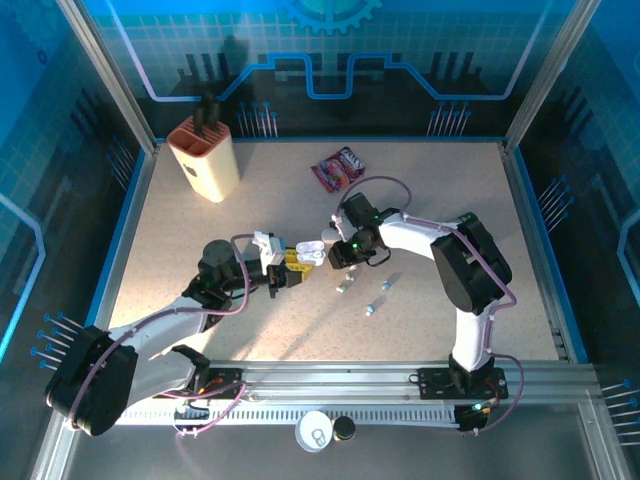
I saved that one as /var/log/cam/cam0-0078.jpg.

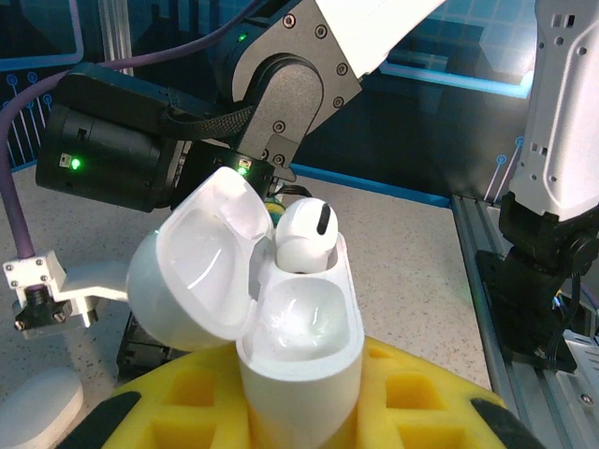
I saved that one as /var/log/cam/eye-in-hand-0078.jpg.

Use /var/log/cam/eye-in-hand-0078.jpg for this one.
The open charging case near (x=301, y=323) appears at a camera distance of six centimetres.
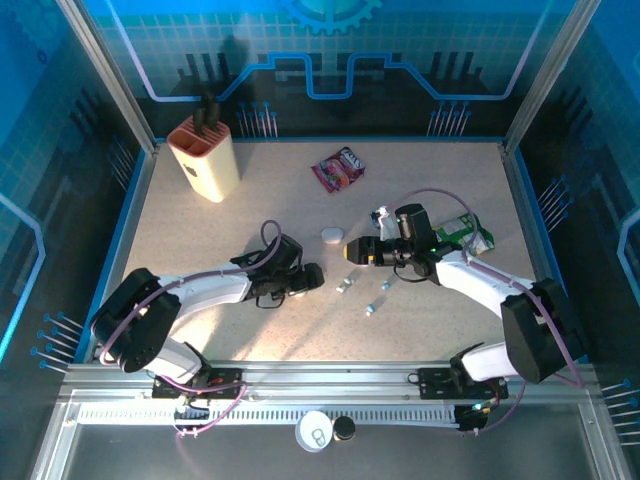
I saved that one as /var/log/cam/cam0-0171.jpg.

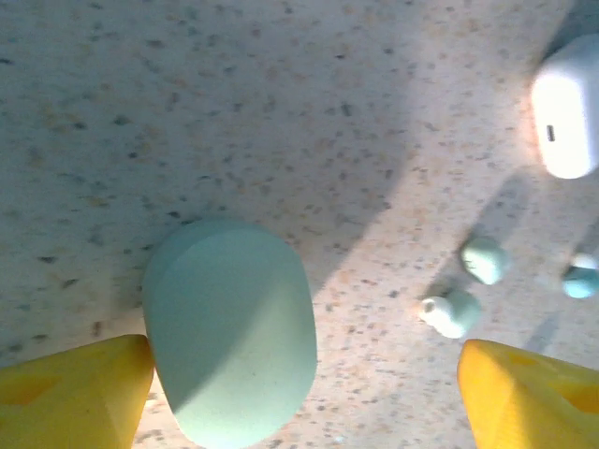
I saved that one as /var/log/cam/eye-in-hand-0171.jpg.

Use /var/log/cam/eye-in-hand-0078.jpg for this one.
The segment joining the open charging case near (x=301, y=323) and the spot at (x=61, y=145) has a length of seventeen centimetres.
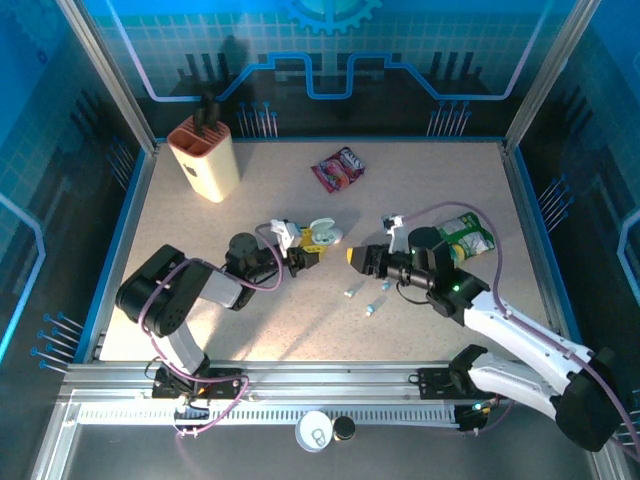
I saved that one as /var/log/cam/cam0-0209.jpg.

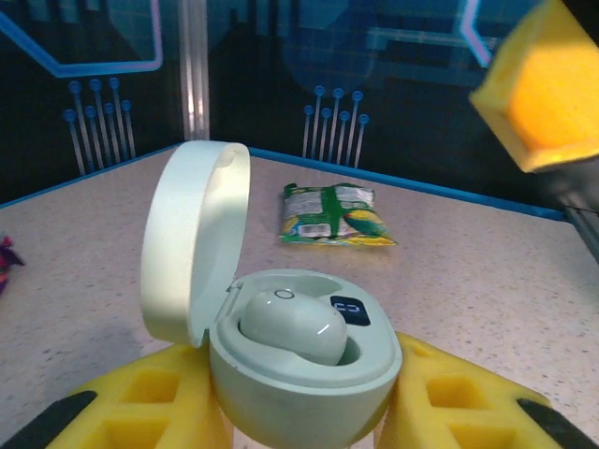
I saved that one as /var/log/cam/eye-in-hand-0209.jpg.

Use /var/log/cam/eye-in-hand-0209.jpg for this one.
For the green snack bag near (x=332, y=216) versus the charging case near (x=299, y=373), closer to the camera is the charging case.
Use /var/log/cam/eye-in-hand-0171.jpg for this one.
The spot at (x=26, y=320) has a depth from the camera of nine centimetres.
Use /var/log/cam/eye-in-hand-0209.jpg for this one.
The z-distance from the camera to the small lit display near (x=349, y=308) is nine centimetres.
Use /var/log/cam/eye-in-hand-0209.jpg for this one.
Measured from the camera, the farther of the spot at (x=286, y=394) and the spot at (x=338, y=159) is the spot at (x=338, y=159).
